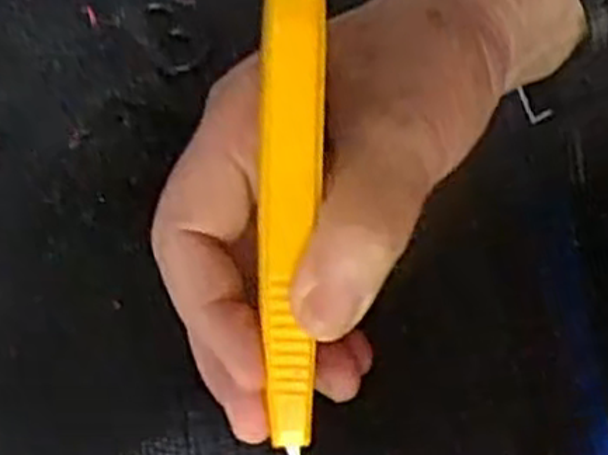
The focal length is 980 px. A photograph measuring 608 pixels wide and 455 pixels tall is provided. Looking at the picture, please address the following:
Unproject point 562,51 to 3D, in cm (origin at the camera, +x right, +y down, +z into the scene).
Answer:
(9.2, -6.3, 34.6)

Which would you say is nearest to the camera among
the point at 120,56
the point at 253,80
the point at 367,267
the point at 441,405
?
the point at 367,267

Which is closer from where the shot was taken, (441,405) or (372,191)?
(372,191)

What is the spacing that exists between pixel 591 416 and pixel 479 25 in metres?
0.215

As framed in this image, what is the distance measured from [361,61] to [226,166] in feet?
0.162

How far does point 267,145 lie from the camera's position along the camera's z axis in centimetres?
27.0

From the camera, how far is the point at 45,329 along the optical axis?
32.8 centimetres

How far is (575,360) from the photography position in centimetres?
42.9

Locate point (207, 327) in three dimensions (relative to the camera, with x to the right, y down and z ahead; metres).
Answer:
(-0.027, 0.028, 0.278)

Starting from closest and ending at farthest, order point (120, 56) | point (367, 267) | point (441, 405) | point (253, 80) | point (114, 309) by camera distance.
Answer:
1. point (367, 267)
2. point (253, 80)
3. point (114, 309)
4. point (120, 56)
5. point (441, 405)

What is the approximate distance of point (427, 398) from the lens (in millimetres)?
433

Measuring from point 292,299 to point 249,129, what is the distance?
53 millimetres

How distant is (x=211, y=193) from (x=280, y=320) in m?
0.043

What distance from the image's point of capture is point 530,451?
1.439 ft

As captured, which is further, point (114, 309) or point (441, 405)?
point (441, 405)

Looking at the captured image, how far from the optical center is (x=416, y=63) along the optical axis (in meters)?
0.282

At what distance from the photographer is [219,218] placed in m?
0.285

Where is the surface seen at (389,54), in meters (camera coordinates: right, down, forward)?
(0.025, -0.050, 0.285)

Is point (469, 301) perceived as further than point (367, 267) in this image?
Yes

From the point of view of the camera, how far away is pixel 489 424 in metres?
0.436

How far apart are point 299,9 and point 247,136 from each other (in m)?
0.046

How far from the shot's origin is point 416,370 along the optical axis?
428 mm
